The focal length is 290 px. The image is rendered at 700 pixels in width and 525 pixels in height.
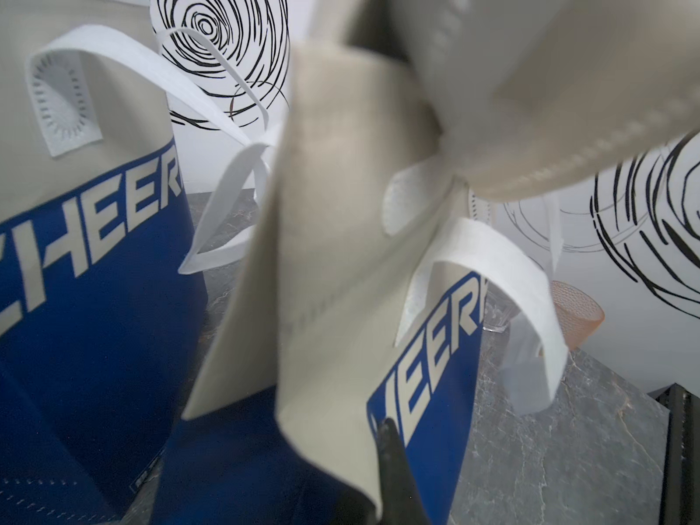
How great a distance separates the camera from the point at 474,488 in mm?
236

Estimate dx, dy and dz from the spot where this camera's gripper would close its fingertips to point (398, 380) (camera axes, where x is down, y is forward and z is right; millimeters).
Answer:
(-13, 6, 9)

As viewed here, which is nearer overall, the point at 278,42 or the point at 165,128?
the point at 165,128

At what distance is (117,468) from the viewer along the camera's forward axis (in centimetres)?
18.1

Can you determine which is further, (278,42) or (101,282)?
(278,42)

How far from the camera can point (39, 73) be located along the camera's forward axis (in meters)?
0.104

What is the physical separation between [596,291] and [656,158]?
18.2 cm

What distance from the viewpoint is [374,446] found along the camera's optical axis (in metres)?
0.077

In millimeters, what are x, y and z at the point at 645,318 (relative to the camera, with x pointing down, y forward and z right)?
(74, 378, 418)

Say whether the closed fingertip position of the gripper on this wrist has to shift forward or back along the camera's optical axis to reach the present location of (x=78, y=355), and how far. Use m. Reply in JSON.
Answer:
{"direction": "forward", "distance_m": 0.043}

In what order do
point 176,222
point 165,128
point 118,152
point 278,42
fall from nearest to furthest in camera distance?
point 118,152, point 165,128, point 176,222, point 278,42

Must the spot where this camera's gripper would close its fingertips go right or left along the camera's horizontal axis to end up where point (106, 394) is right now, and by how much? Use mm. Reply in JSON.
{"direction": "left", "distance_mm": 131}

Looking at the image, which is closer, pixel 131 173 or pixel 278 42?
pixel 131 173

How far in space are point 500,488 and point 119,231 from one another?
321 millimetres

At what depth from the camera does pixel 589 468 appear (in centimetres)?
26.3

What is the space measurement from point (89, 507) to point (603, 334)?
594 millimetres

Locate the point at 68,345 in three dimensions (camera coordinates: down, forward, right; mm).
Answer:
(32, 132, -116)

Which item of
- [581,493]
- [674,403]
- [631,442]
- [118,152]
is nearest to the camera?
[118,152]

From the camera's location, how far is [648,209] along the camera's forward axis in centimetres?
35.4

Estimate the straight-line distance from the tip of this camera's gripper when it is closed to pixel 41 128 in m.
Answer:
0.146

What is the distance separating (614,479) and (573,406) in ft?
0.228

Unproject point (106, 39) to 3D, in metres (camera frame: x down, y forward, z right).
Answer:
(-0.071, 0.108, -0.083)

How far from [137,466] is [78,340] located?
4.46 inches

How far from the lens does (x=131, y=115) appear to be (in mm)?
147

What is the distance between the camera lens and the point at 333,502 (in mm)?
67

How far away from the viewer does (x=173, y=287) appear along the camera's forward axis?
21.5cm

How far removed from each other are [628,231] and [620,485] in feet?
0.971
